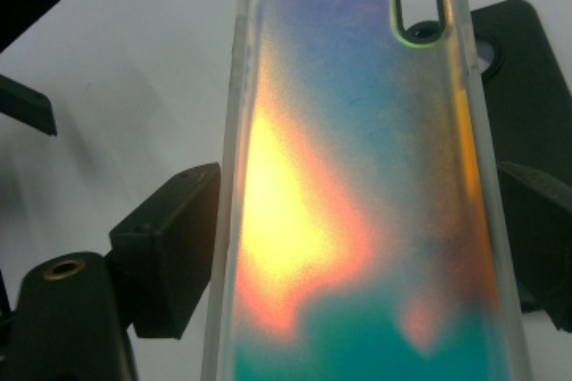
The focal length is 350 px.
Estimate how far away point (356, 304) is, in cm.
8.0
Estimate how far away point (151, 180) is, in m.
0.243
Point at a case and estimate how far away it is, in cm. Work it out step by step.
Position in the image: (353, 197)
Edge pixels: (223, 190), (499, 190)
Size in the image = 499 - 223 = 276 px
Real size ≈ 7.2 cm
Distance from the camera = focal length · real size / size in the image = 350 · 7.2 / 276 = 9.1 cm
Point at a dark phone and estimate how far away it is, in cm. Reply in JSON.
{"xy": [537, 103], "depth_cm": 16.8}
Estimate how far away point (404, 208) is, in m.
0.086
